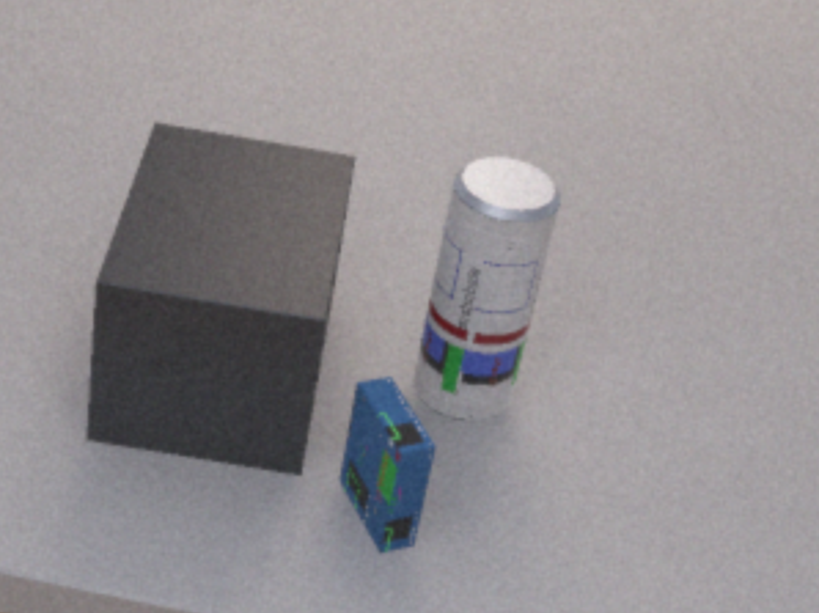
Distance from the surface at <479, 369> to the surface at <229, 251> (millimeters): 145
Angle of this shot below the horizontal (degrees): 37
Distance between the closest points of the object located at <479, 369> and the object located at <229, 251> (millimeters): 49
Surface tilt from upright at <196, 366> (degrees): 0
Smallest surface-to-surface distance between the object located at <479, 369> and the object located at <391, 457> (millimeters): 60
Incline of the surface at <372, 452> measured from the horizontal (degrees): 90
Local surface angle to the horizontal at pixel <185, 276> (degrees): 0
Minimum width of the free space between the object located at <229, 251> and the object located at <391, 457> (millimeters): 19
